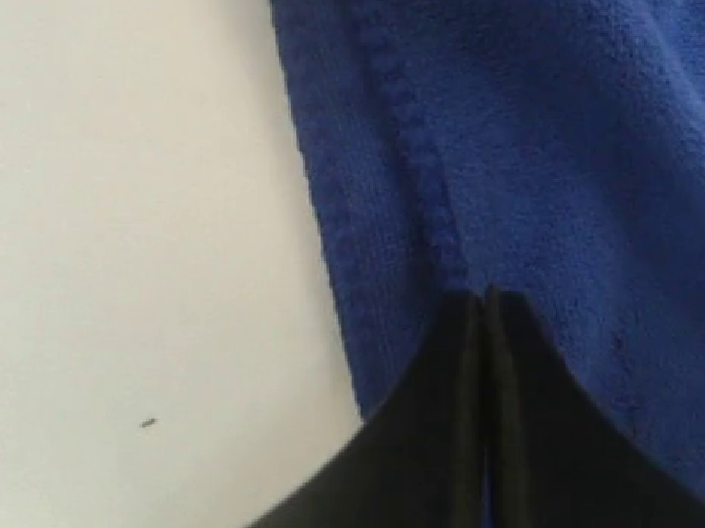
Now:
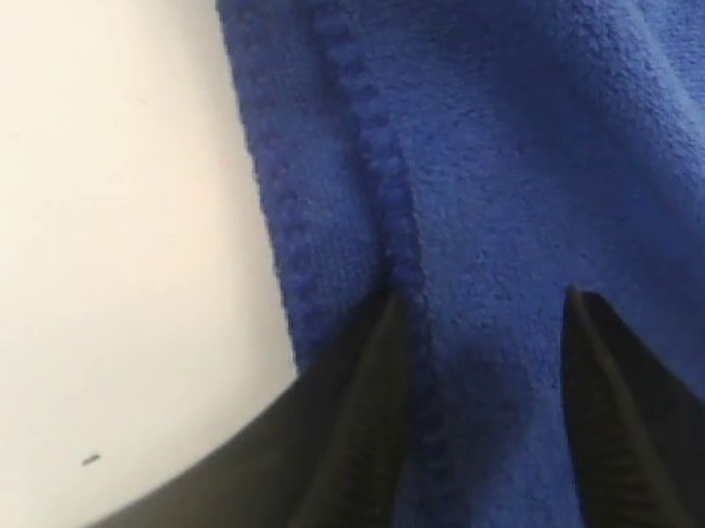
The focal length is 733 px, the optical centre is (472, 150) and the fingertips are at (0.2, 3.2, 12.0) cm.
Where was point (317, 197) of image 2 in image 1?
[360, 191]
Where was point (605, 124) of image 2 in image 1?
[623, 123]
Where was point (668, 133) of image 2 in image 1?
[680, 131]
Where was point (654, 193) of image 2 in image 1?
[669, 187]
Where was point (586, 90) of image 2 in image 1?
[604, 91]
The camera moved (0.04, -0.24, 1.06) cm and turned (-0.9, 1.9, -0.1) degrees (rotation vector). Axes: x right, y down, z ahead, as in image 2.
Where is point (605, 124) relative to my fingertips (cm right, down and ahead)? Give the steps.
Same point in image 1: (623, 123)
Lens distortion: small
Corrected for the turn = (623, 123) rotated by (0.9, -1.9, 0.1) degrees = (598, 112)
Shift in y = 112 - 124 = -12 px
Pixels from centre = 112 - 150 = -38 px
Depth = (focal length × move down - pixels from centre × move ahead) / shift = (733 × (-0.24) - (-38) × 1.06) / (-12) = (-175.92 - (-40.28)) / (-12) = -135.64 / (-12) = 11.3 cm
Right of the camera = (x - centre x) × depth / focal length = (605 - 472) × 11.3 / 733 = 2.1 cm
Down from the camera = (y - centre y) × depth / focal length = (124 - 150) × 11.3 / 733 = -0.4 cm
From the fingertips = (right, down, depth) - fingertips = (2.1, -0.4, 11.3) - (0.2, 3.2, 12.0) = (1.9, -3.6, -0.7) cm
If I closed now, would that point be between the fingertips? no
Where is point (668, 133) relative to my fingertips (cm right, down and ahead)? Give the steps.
Same point in image 1: (680, 131)
Lens distortion: small
Corrected for the turn = (680, 131) rotated by (0.9, -1.9, 0.1) degrees = (654, 120)
Shift in x = 654 - 668 = -14 px
Pixels from centre = 654 - 472 = 182 px
Depth = (focal length × move right - pixels from centre × move ahead) / shift = (733 × 0.04 - 182 × 1.06) / (-14) = (29.32 - 192.92) / (-14) = -163.6 / (-14) = 11.7 cm
Right of the camera = (x - centre x) × depth / focal length = (668 - 472) × 11.7 / 733 = 3.1 cm
Down from the camera = (y - centre y) × depth / focal length = (133 - 150) × 11.7 / 733 = -0.3 cm
From the fingertips = (right, down, depth) - fingertips = (3.1, -0.3, 11.7) - (0.2, 3.2, 12.0) = (2.9, -3.5, -0.3) cm
If I closed now, would that point be between the fingertips? no
